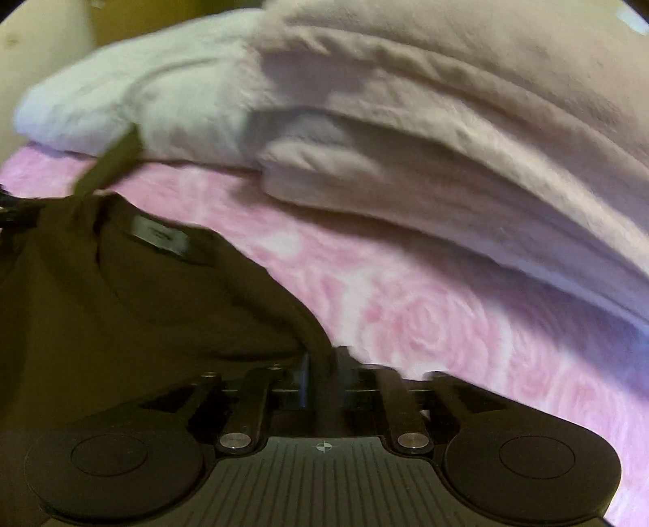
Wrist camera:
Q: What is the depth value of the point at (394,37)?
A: roughly 0.15 metres
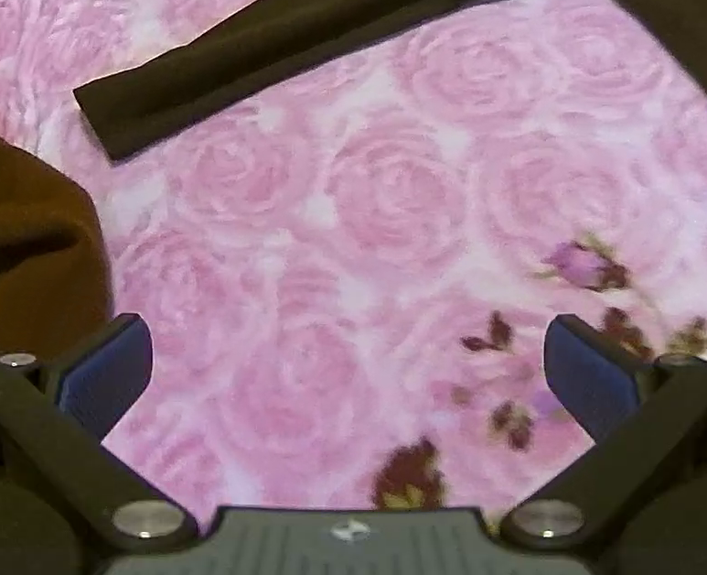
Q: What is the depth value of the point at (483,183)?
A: roughly 0.47 metres
